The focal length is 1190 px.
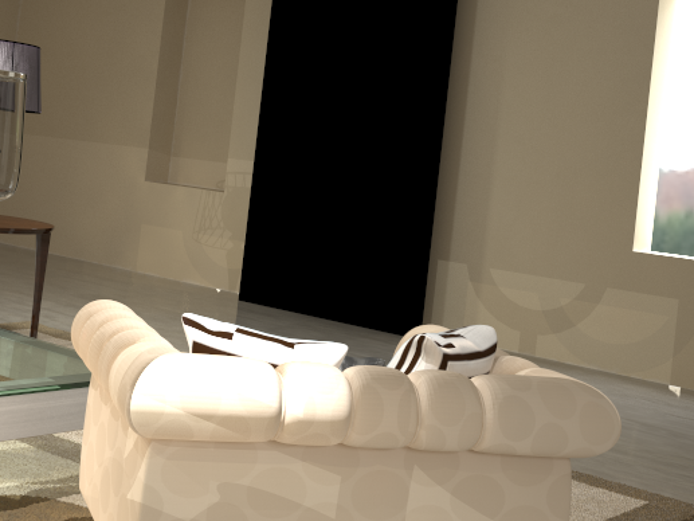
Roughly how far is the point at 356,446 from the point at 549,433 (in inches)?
12.9

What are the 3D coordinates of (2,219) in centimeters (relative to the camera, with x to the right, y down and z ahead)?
(-135, -15, 456)

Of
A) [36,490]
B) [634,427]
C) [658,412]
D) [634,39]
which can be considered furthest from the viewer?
[634,39]

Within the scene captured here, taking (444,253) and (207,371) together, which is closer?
(207,371)

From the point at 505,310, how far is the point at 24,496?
155 inches

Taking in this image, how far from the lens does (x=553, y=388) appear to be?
2.07 meters

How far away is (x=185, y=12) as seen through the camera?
313 inches

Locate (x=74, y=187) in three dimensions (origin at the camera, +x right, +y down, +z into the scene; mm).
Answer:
(-1918, -507, 8249)

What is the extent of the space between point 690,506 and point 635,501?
17 cm

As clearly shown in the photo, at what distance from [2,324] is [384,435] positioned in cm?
351

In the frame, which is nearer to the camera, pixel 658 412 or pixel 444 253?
pixel 658 412

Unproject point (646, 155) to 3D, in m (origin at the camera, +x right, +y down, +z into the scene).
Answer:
(1.47, -0.53, 6.04)

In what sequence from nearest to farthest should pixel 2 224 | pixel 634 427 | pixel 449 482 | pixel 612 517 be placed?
pixel 449 482 < pixel 612 517 < pixel 2 224 < pixel 634 427

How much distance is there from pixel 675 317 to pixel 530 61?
149 cm

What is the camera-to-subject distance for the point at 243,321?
624cm

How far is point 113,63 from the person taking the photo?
8.04 metres

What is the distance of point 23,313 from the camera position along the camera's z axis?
5566 millimetres

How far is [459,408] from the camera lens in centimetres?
198

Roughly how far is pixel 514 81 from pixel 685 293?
139 cm

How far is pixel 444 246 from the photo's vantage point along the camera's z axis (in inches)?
261

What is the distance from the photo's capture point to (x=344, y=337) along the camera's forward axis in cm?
613

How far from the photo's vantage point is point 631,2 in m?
6.02

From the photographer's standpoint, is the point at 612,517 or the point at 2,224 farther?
the point at 2,224
